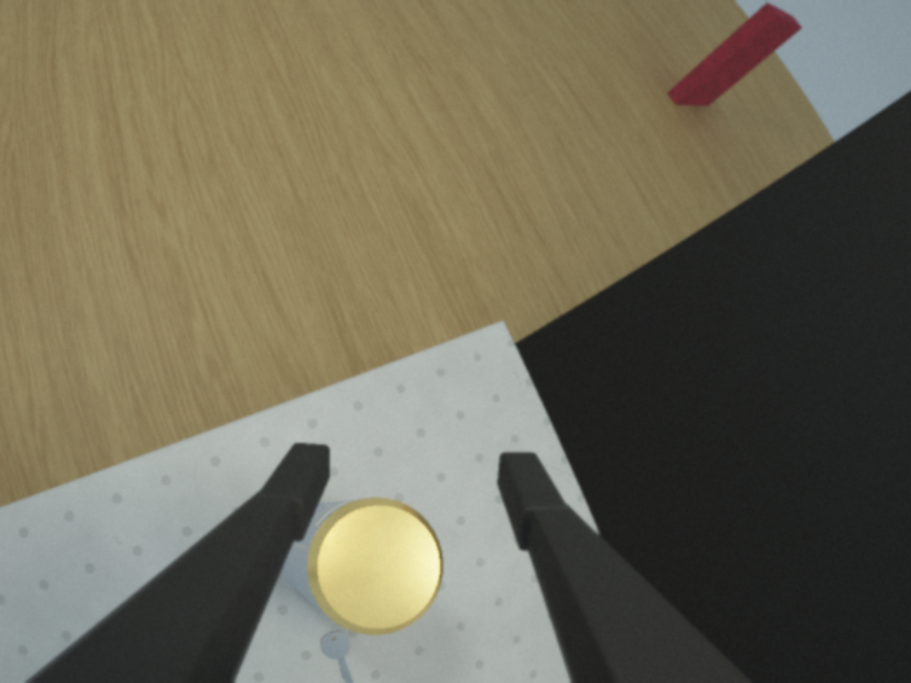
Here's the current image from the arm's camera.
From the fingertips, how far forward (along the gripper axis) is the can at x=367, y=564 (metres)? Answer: Still 0.082 m.
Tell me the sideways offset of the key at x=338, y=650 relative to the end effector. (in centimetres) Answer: About 5.4 cm left.
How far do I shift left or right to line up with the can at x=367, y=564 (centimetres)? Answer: Estimate: 2.2 cm left.
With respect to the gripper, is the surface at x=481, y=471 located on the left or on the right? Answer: Confirmed: right.
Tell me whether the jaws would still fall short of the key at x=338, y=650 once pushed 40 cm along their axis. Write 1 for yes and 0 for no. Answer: 0
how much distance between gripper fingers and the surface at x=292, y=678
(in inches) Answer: Looks like 10.4 in.
